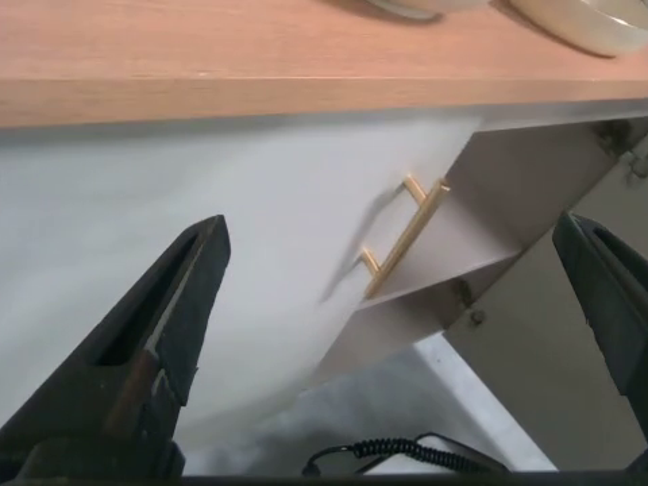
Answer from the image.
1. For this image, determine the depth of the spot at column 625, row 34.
Approximately 284 millimetres
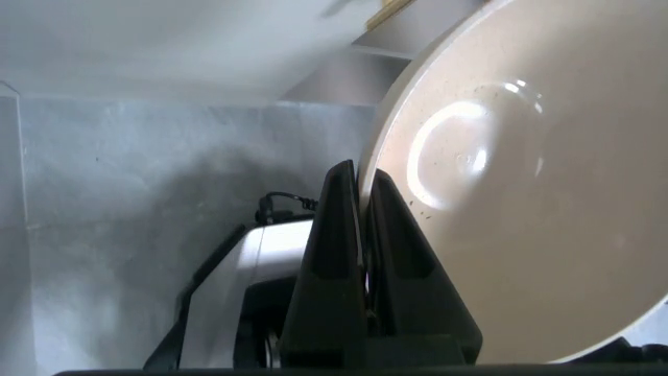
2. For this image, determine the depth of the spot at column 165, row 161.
Approximately 690 millimetres
